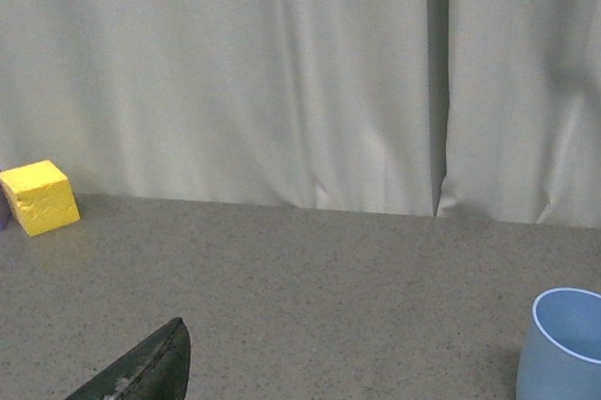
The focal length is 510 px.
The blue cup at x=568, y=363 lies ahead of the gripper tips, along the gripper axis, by 17.2 centimetres.
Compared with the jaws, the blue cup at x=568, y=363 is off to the right.
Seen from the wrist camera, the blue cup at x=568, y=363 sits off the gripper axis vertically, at 16.8 centimetres down.
